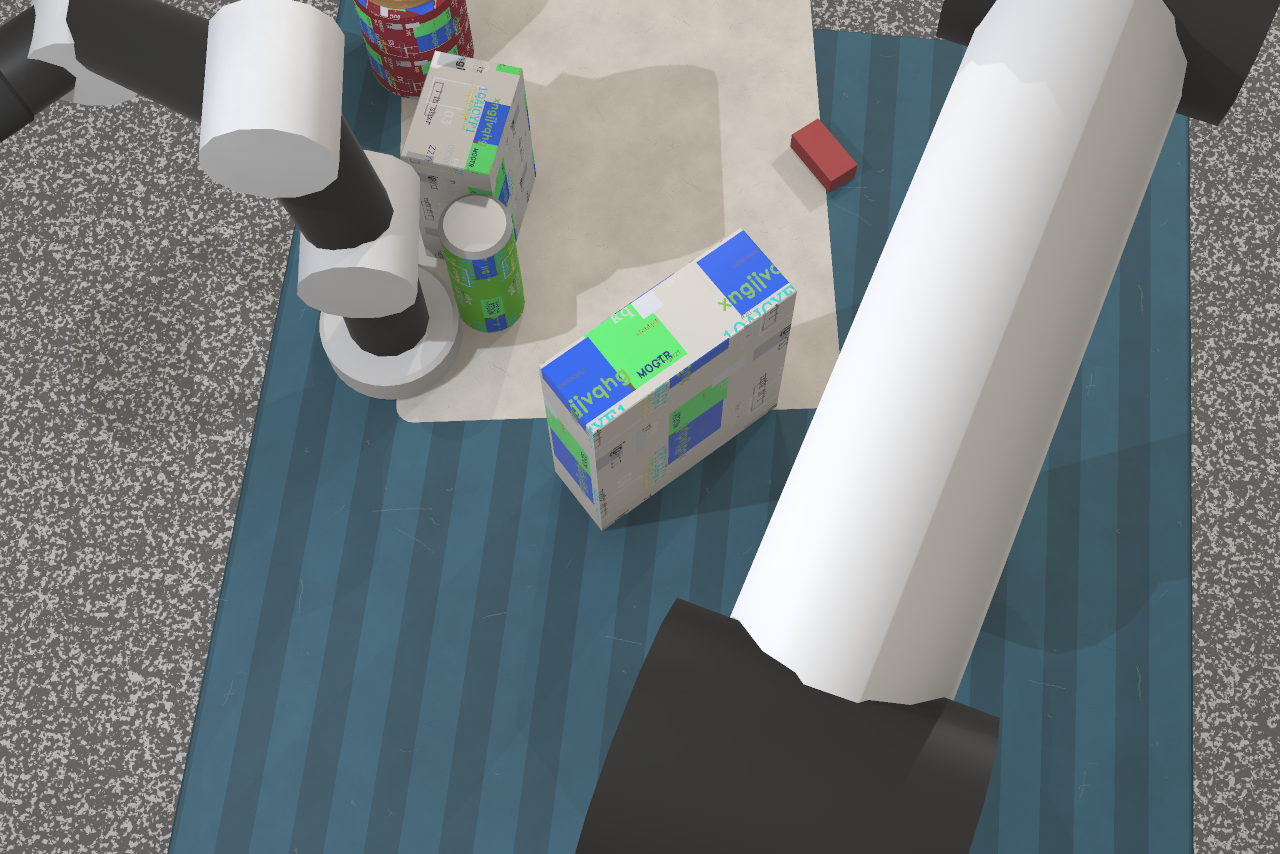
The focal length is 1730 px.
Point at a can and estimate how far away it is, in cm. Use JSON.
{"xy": [482, 261], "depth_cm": 122.8}
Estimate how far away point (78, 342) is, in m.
2.272
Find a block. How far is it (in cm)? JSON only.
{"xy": [823, 155], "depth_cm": 137.9}
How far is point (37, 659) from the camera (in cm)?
212.0
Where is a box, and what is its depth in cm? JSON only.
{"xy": [668, 377], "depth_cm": 111.1}
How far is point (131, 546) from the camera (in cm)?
217.1
